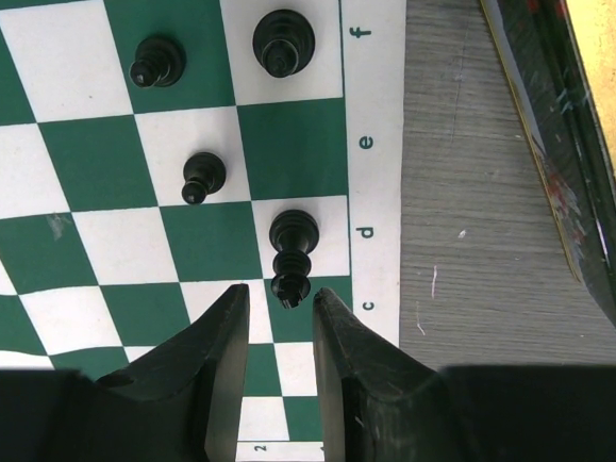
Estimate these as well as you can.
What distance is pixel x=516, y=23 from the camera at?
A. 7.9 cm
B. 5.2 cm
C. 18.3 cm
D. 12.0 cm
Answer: D
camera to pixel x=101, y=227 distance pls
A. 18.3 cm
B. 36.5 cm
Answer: A
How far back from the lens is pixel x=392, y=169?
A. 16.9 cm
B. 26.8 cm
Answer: A
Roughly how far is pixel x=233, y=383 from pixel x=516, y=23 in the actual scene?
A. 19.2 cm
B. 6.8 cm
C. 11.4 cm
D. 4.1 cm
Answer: C
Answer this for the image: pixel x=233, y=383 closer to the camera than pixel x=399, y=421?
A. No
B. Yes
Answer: A
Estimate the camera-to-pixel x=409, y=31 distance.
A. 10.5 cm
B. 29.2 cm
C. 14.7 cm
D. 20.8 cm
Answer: C
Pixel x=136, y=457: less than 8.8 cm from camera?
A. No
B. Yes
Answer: B
